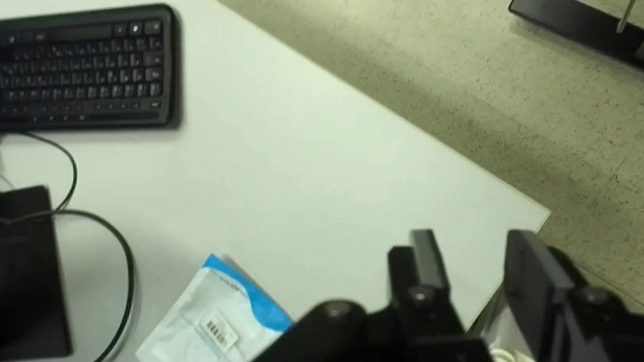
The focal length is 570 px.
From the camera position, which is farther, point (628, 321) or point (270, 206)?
point (270, 206)

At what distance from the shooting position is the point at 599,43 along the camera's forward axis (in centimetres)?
118.9

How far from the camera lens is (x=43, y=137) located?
84.5 centimetres

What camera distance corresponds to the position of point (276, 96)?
705 millimetres

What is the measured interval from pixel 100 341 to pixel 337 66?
3.059 ft

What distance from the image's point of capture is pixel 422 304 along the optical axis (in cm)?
12.3

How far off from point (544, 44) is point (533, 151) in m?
0.24

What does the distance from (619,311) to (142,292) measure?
2.421 feet

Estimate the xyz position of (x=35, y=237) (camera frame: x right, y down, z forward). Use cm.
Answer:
(-40.1, 8.0, 84.0)

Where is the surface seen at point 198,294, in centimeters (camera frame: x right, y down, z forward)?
(-15.7, 14.6, 73.9)

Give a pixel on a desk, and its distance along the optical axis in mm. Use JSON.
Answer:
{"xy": [307, 160], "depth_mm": 689}

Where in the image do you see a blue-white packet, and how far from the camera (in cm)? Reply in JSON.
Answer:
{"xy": [212, 333], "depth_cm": 73.1}

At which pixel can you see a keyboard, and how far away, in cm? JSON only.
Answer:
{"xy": [45, 72], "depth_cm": 82.3}

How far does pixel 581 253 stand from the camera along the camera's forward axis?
49.10 inches

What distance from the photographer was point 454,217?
0.62m

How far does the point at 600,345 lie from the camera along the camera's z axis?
0.10 m

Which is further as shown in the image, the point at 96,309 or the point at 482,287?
the point at 96,309

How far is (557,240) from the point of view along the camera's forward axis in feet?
4.16

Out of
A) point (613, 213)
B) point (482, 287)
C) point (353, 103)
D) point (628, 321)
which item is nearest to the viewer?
point (628, 321)

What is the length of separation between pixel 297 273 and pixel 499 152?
799 mm
